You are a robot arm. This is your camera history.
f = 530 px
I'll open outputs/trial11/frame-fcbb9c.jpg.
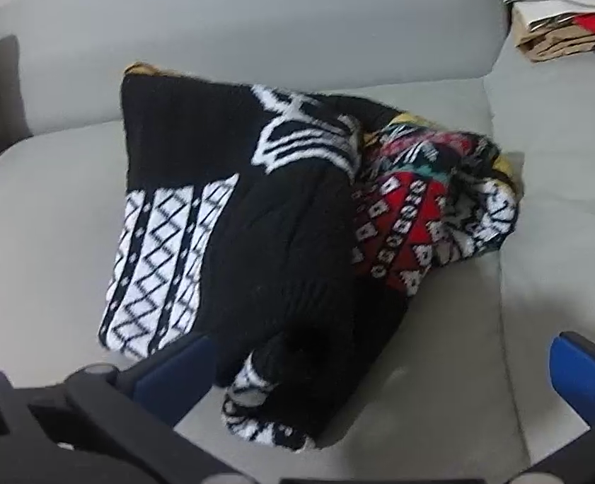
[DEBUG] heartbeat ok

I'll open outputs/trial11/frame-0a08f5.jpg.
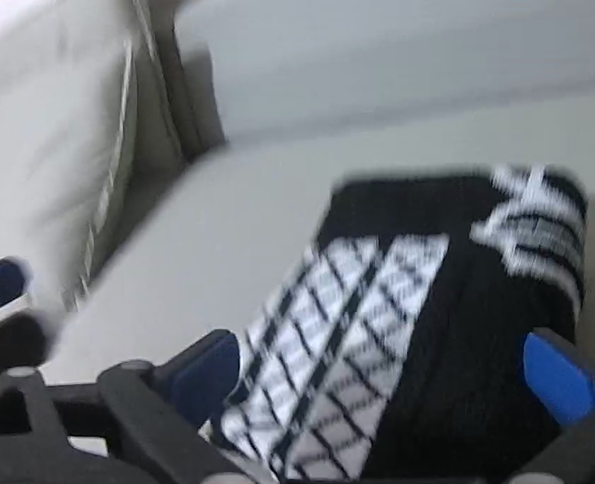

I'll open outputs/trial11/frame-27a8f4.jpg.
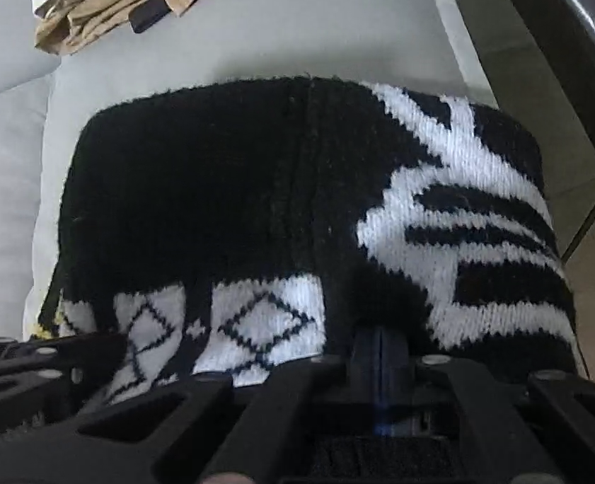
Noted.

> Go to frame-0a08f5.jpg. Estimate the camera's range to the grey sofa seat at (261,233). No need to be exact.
0.63 m
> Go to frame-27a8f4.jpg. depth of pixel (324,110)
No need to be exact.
0.16 m
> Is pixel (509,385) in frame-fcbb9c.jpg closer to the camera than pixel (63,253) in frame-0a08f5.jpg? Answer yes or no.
yes
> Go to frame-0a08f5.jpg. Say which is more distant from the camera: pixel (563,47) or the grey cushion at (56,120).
the grey cushion at (56,120)
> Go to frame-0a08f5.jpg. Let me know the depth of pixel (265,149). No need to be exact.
0.81 m
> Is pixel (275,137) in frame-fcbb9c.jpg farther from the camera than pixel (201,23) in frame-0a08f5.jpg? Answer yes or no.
no
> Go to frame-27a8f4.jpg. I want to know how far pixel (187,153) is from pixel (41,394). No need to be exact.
0.09 m
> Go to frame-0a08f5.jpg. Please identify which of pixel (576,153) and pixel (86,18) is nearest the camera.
pixel (576,153)
